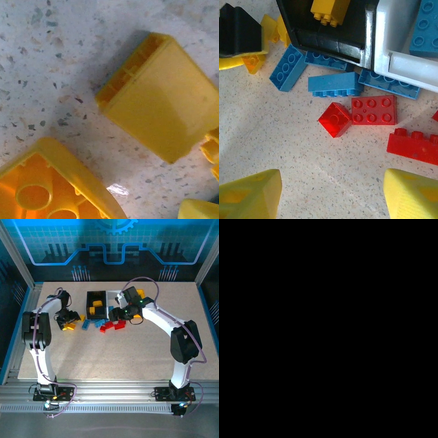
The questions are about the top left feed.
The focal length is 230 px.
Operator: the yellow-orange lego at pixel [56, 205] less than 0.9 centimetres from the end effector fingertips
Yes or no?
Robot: no
